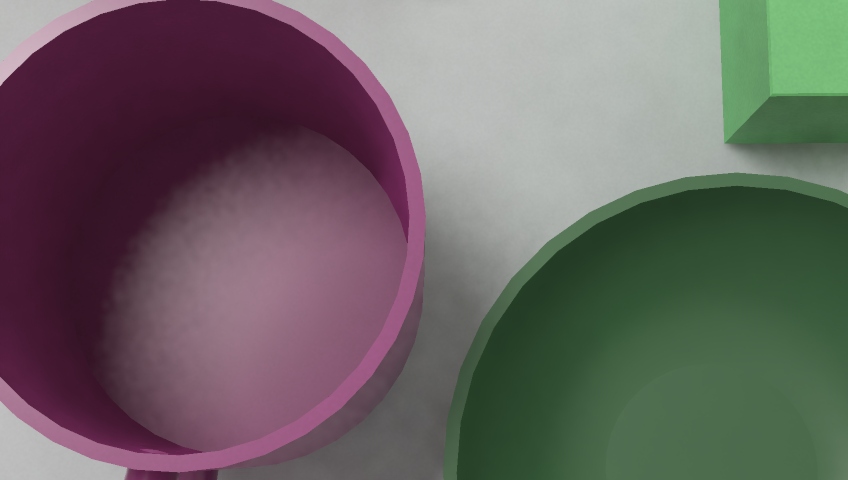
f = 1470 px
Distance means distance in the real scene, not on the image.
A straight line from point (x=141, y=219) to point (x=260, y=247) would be 3.1 cm long.
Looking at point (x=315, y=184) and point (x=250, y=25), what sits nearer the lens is point (x=250, y=25).
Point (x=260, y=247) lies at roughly 36.4 cm from the camera.
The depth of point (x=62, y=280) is 35.6 cm.
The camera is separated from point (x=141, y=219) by 36.5 cm.
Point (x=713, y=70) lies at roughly 37.5 cm from the camera.
